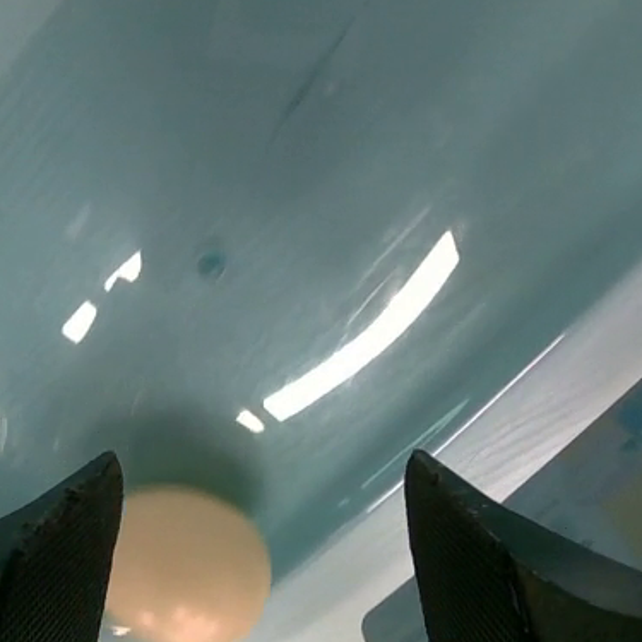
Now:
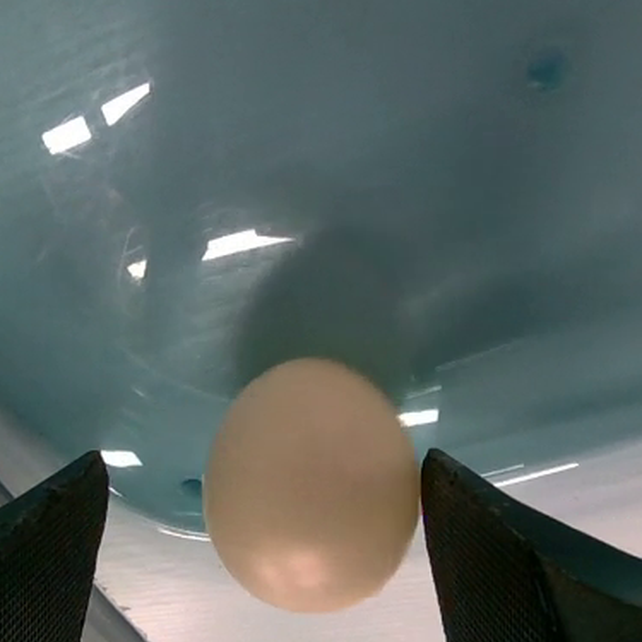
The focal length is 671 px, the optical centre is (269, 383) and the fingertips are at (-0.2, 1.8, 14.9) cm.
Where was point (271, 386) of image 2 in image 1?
[155, 496]
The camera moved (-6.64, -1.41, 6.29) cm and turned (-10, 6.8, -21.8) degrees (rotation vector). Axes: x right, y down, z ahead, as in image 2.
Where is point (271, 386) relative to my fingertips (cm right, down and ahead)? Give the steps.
Same point in image 1: (155, 496)
Lens distortion: small
Without the rotation = (155, 496) rotated by (10, -6.8, 21.8) degrees = (61, 316)
Shift in x = 61 − 271 = -210 px
Pixels from centre = 61 − 269 = -208 px
Depth = (focal length × move right − pixels from centre × move ahead) ÷ shift = (671 × (-6.64) − (-208) × 6.29) ÷ (-210) = (-4455.44 − (-1308.32)) ÷ (-210) = -3147.12 ÷ (-210) = 15.0 cm
Right of the camera = (x − centre x) × depth ÷ focal length = (271 − 269) × 15.0 ÷ 671 = 0.0 cm
Down from the camera = (y − centre y) × depth ÷ focal length = (386 − 383) × 15.0 ÷ 671 = 0.1 cm
From the fingertips = (right, down, depth) − fingertips = (0.0, 0.1, 15.0) − (-0.2, 1.8, 14.9) = (0.2, -1.7, 0.1) cm
If I closed now, would that point be between the fingertips? maybe
